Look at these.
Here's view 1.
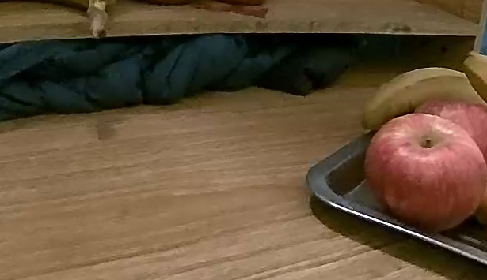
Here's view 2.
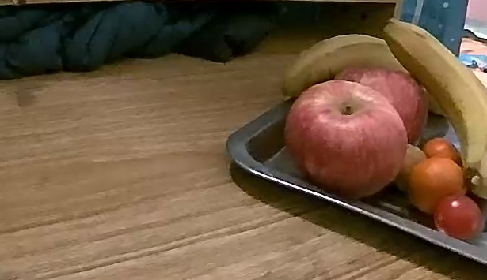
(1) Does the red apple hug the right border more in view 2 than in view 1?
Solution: No.
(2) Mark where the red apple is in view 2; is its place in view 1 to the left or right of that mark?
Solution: Right.
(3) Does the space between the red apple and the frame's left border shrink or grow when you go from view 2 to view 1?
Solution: Grow.
